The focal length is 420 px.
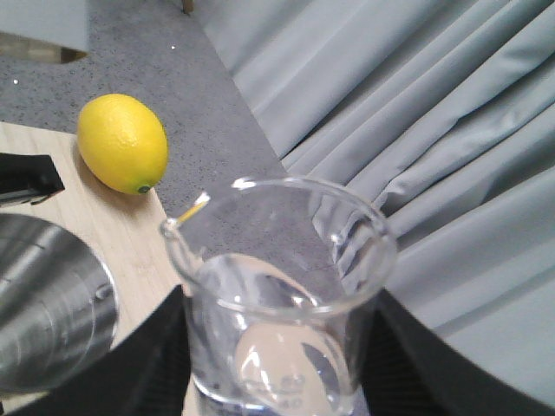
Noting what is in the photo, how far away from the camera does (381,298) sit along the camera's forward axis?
4.08 inches

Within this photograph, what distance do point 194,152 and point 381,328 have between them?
454 mm

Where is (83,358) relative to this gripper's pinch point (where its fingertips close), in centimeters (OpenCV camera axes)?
(-5.5, 1.3, 0.2)

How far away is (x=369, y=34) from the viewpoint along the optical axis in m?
0.63

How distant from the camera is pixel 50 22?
0.12 metres

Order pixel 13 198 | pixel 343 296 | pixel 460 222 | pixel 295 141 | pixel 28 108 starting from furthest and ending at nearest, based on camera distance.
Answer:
pixel 295 141, pixel 460 222, pixel 28 108, pixel 13 198, pixel 343 296

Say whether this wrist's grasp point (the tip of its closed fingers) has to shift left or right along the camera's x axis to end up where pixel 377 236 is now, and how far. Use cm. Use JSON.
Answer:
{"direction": "right", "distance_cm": 3.3}

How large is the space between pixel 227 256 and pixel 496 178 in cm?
48.1

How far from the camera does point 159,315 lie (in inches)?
3.71

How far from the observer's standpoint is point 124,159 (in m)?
0.31

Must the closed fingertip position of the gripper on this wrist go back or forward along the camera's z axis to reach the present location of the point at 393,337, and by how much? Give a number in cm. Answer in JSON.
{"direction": "back", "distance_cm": 3.0}

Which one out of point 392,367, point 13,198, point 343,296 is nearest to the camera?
point 392,367

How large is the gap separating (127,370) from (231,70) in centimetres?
76.3

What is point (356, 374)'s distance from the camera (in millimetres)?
111

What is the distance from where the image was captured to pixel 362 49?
2.097 feet

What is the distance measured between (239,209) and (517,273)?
1.730 feet

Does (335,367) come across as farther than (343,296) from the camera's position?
No

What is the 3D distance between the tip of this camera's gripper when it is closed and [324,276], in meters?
0.04

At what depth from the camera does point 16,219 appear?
0.12m

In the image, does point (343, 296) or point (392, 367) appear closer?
point (392, 367)

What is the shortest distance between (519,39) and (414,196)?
22.6 cm

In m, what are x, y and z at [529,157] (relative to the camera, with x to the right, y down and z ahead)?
(0.301, -0.050, 0.517)

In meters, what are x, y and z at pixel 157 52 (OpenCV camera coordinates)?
(-0.176, -0.209, 0.610)

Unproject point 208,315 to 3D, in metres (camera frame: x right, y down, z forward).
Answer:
(-0.016, 0.026, 0.097)

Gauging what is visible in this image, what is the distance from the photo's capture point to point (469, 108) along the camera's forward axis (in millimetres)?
544

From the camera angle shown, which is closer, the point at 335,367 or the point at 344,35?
the point at 335,367

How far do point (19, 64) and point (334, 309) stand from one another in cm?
41.2
